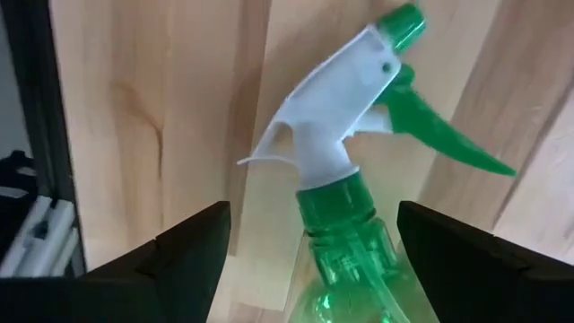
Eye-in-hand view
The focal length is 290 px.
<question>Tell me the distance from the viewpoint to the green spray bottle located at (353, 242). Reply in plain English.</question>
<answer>11.7 cm, roughly.</answer>
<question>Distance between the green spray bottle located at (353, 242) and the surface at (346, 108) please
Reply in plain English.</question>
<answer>It's about 5.4 cm.</answer>
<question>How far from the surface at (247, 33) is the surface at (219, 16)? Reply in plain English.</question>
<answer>Close to 1.4 cm.</answer>
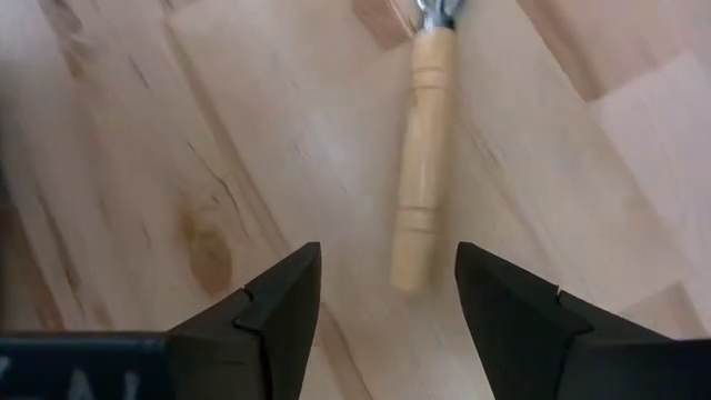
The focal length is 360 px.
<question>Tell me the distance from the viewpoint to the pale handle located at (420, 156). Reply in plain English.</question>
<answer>13.7 cm, roughly.</answer>
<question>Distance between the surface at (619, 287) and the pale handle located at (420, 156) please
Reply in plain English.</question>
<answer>It's about 8.5 cm.</answer>
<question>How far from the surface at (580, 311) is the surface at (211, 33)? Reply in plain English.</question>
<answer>Close to 16.2 cm.</answer>
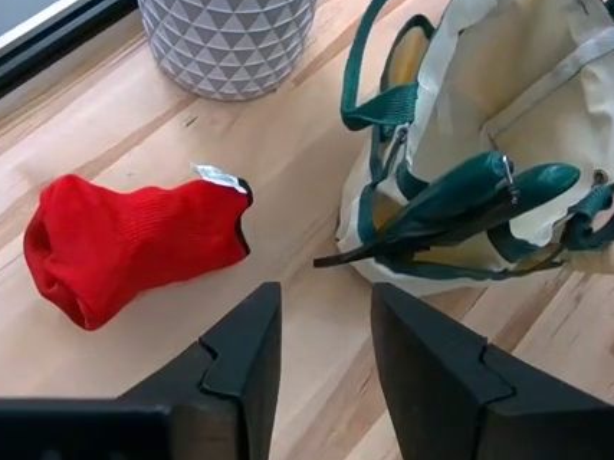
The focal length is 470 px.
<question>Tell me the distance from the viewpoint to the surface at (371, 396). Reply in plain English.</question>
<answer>33.1 cm, roughly.</answer>
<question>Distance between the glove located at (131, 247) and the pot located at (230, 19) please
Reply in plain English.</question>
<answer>It's about 14.9 cm.</answer>
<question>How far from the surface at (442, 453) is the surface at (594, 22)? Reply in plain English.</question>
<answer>Close to 29.8 cm.</answer>
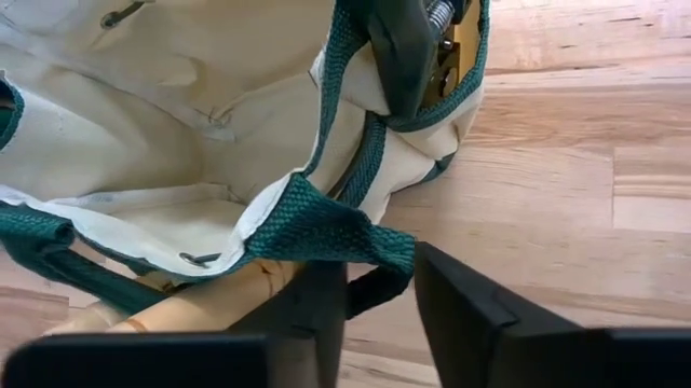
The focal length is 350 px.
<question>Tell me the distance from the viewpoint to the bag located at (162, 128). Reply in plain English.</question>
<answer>20.5 cm, roughly.</answer>
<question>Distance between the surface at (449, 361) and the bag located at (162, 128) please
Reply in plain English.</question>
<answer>It's about 19.9 cm.</answer>
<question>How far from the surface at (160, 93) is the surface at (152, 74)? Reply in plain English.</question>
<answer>Close to 1.2 cm.</answer>
